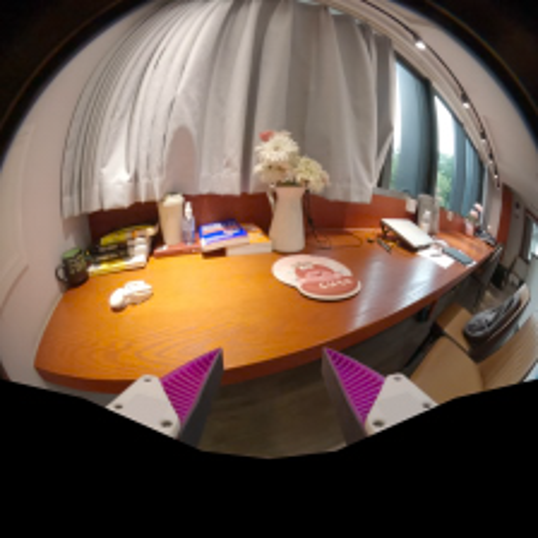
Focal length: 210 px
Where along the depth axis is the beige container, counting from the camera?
approx. 582 mm
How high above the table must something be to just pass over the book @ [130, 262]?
approx. 27 mm
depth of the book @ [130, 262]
approx. 524 mm
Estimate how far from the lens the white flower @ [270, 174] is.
approx. 563 mm
